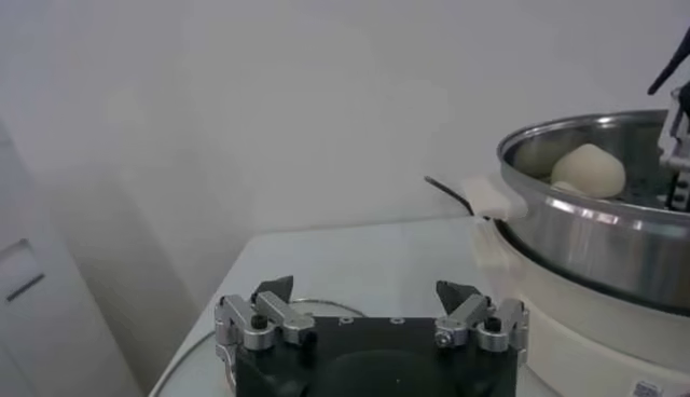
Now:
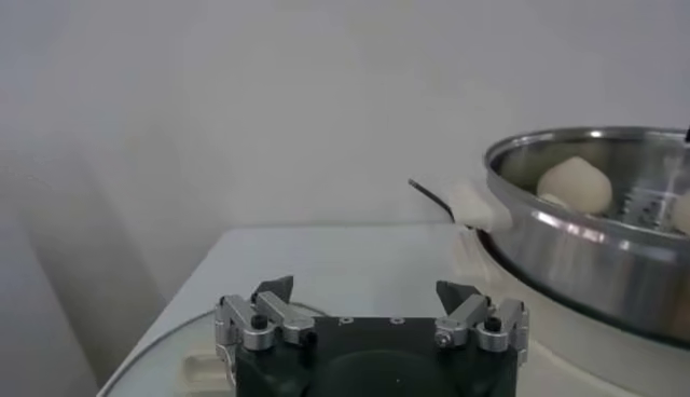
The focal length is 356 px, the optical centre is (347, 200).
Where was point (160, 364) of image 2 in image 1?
[201, 365]
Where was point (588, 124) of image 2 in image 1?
[598, 111]
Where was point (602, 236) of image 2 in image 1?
[616, 219]
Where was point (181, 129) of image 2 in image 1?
[203, 143]
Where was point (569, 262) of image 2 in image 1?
[586, 245]
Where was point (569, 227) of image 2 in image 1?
[584, 211]
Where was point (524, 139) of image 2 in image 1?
[535, 130]
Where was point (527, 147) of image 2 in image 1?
[539, 137]
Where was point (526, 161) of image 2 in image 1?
[539, 151]
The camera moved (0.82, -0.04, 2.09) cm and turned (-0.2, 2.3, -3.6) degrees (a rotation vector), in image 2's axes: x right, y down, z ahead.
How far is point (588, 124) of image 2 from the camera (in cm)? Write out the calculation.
In image 1: (598, 111)
Lens distortion: small
Without the rotation = (598, 111) rotated by (0.2, -2.3, 3.6) degrees = (582, 127)
Parallax in x = 582 - 588 = -6 px, too small to triangulate
Depth: about 60.9 cm
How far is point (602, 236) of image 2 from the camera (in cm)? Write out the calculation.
In image 1: (616, 219)
Lens distortion: small
Without the rotation = (616, 219) rotated by (0.2, -2.3, 3.6) degrees = (593, 233)
Parallax in x = 593 - 602 = -9 px, too small to triangulate
Depth: about 22.6 cm
